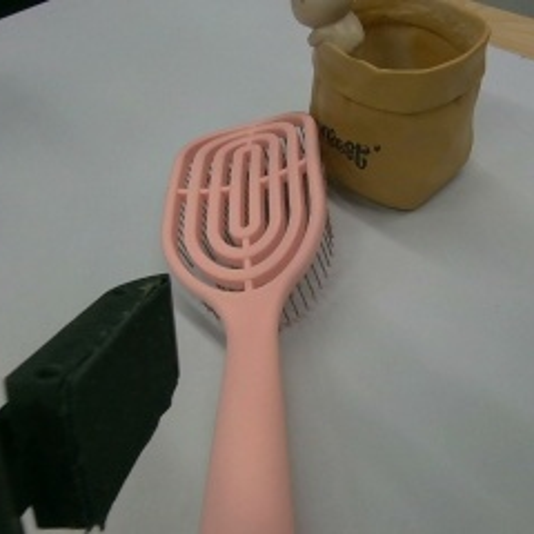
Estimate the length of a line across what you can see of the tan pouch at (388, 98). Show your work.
Real span ≈ 7.3 cm
Edge pixels: (314, 88), (472, 111)
Span in the image = √((472 − 314)² + (111 − 88)²) = 160 px
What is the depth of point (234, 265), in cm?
19.7
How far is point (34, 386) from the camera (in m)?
0.061
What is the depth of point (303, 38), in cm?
37.2
